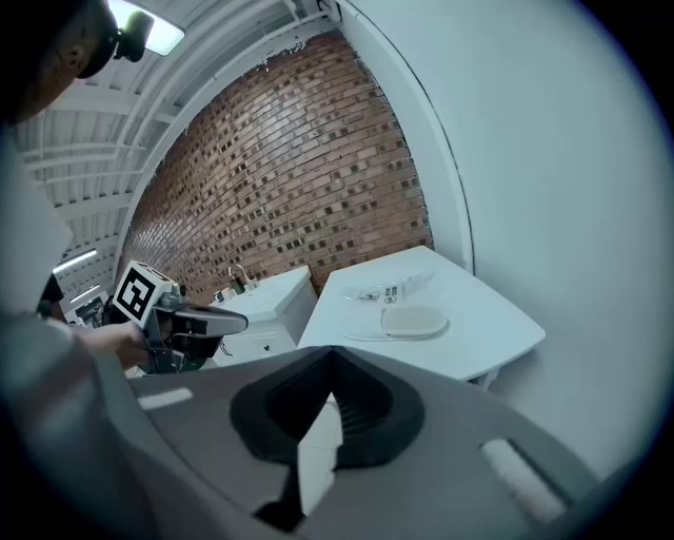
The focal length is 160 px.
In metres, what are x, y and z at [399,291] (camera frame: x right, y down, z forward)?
(0.228, 0.086, 0.539)

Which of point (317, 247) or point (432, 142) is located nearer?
point (432, 142)

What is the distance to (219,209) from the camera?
106.7 centimetres

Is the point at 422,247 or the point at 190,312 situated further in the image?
the point at 422,247

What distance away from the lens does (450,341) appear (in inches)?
11.04

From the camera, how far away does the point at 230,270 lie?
4.123ft

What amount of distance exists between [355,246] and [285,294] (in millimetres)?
517

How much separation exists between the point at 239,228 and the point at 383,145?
44.94 inches

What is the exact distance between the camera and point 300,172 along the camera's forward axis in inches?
35.17

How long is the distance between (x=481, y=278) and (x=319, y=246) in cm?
89.0

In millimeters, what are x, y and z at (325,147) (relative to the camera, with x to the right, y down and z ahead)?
(-57, -719, 817)

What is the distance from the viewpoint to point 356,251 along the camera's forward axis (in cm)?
101.4

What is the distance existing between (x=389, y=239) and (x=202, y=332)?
0.972 metres

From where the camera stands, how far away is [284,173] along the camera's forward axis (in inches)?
35.75

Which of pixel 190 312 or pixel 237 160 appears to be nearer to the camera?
pixel 190 312

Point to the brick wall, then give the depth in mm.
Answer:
(283, 170), 901 mm

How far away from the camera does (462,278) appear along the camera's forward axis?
1.481ft

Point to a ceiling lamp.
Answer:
(160, 39)

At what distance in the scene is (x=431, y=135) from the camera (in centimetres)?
47.8
